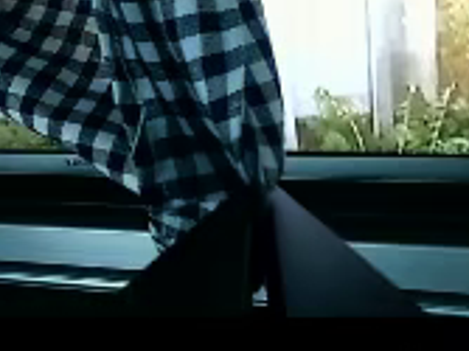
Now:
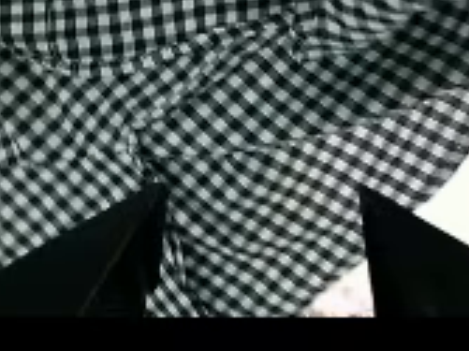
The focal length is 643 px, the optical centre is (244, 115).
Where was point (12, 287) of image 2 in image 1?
on the gripper
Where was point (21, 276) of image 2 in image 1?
on the gripper
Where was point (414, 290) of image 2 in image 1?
on the gripper
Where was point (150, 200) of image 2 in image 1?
on the gripper
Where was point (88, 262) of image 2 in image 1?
on the gripper
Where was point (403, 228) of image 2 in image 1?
on the gripper
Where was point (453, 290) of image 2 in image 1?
on the gripper
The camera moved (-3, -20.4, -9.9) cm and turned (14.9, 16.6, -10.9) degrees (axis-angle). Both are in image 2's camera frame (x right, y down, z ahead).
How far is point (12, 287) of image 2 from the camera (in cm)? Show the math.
Same point in image 1: it moves with the camera, so can't triangulate
Estimated depth: about 10.3 cm
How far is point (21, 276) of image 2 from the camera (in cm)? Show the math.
Same point in image 1: it moves with the camera, so can't triangulate
Estimated depth: about 10.5 cm
